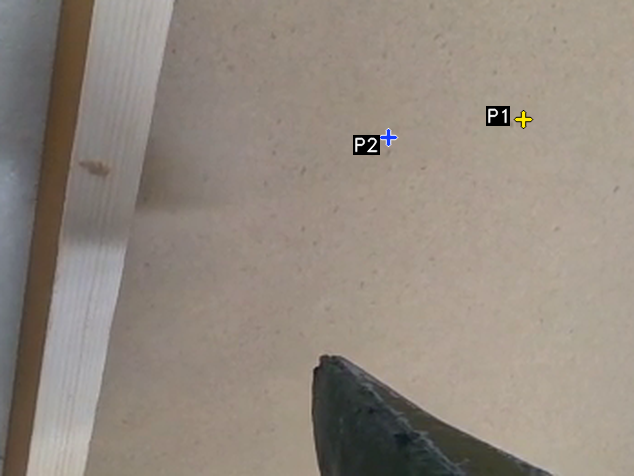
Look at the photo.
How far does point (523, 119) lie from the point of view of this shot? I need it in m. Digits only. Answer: 0.224
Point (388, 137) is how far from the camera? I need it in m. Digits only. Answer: 0.204
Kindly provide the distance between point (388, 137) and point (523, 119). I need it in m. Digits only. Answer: 0.042
